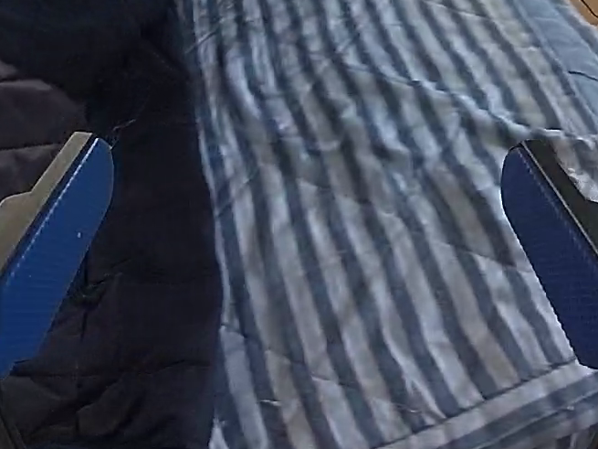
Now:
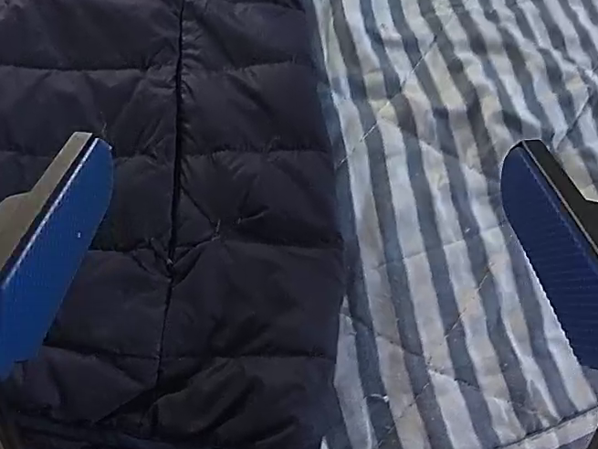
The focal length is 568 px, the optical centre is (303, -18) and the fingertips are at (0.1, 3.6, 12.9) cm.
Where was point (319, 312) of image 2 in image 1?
[201, 329]
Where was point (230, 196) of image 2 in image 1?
[129, 238]
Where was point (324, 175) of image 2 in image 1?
[203, 215]
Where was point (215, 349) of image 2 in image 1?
[120, 365]
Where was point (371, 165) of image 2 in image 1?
[254, 203]
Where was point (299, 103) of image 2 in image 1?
[184, 158]
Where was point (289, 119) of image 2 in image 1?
[175, 171]
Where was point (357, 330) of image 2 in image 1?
[247, 346]
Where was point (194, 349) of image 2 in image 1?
[104, 366]
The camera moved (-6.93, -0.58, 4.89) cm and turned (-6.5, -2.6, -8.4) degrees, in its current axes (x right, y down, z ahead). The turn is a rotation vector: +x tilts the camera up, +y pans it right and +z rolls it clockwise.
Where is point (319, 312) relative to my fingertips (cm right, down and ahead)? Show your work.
Match in image 1: (201, 329)
Lens distortion: too large to triangulate
Estimated depth ~ 21.4 cm
Right of the camera ~ 0.7 cm
Down from the camera ~ 14.1 cm
Offset = (right, down, depth) - fingertips = (0.7, 14.1, 21.4) - (0.1, 3.6, 12.9) = (0.6, 10.5, 8.5) cm
Would the fingertips close on that exact spot? no
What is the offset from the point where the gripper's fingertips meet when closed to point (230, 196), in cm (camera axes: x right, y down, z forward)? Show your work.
Match in image 1: (129, 238)
Lens distortion: too large to triangulate
Estimated depth ~ 26.0 cm
Right of the camera ~ -3.5 cm
Down from the camera ~ 10.3 cm
Offset = (right, down, depth) - fingertips = (-3.5, 10.3, 26.0) - (0.1, 3.6, 12.9) = (-3.6, 6.7, 13.1) cm
Would the fingertips close on that exact spot? no
